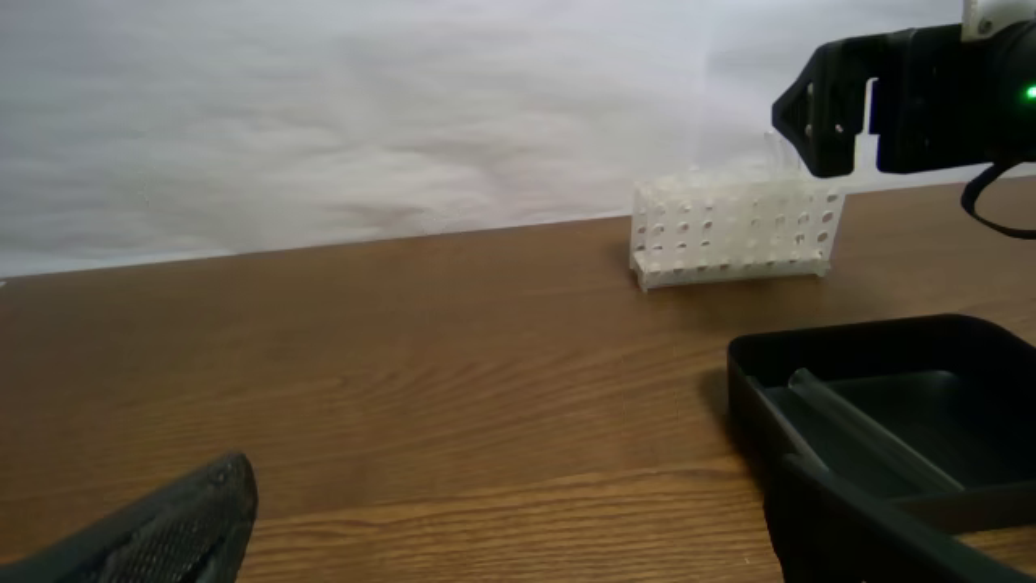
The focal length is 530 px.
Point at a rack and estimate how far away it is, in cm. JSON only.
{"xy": [737, 235], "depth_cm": 46.6}
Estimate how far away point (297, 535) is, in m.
0.288
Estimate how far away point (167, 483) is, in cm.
32.7
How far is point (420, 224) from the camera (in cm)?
63.2
